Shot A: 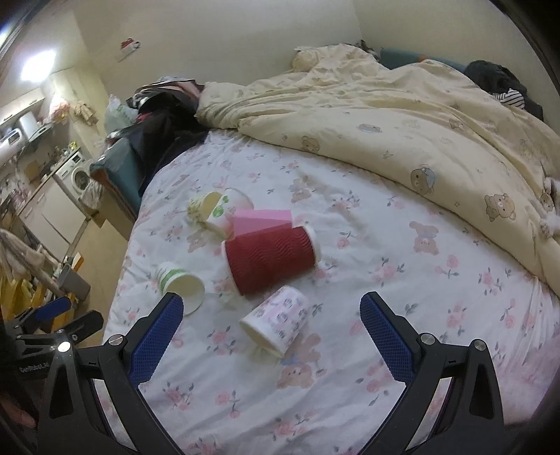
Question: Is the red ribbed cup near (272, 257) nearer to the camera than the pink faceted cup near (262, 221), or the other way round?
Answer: red ribbed cup

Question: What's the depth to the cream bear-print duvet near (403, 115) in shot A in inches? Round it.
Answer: 17

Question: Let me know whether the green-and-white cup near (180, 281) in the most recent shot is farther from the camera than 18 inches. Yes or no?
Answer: no

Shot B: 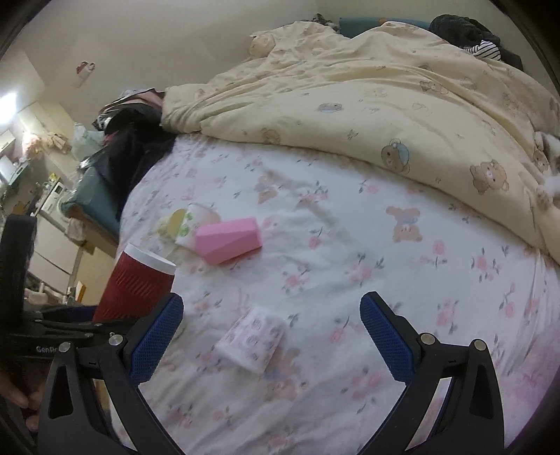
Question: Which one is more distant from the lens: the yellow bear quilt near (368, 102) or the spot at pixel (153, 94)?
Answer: spot at pixel (153, 94)

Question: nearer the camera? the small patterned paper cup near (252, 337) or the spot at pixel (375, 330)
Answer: spot at pixel (375, 330)

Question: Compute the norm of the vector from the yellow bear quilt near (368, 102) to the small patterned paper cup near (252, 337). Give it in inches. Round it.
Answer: 18

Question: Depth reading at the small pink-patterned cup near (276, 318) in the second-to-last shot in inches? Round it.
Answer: 9

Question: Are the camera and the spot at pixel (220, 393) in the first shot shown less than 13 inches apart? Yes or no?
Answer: yes

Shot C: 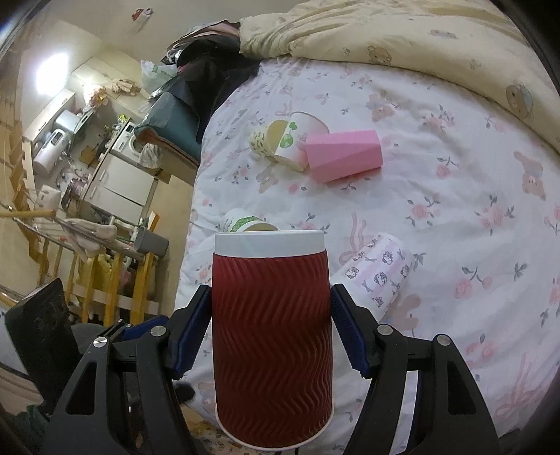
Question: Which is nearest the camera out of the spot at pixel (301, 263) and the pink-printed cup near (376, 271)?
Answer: spot at pixel (301, 263)

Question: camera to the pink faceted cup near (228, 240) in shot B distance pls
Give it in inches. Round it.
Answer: 13

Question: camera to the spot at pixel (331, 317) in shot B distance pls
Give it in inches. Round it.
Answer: 10

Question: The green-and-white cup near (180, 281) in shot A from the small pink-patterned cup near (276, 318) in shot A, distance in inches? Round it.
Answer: 6

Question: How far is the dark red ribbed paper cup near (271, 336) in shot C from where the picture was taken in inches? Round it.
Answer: 3

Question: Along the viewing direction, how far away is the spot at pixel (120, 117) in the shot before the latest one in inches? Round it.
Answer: 32

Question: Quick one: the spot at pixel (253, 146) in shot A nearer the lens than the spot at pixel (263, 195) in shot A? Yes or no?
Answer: no

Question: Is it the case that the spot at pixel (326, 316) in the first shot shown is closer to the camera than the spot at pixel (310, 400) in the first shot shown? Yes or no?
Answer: no

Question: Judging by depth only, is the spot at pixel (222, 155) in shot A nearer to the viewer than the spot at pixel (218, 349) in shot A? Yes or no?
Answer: no

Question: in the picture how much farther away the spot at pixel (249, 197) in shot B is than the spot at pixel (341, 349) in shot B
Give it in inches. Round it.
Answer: 9

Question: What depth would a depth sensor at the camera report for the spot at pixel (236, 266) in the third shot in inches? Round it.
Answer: 4

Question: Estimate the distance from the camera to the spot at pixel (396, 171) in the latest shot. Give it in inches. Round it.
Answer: 9

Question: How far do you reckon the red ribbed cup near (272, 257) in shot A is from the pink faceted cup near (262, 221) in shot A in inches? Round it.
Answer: 3

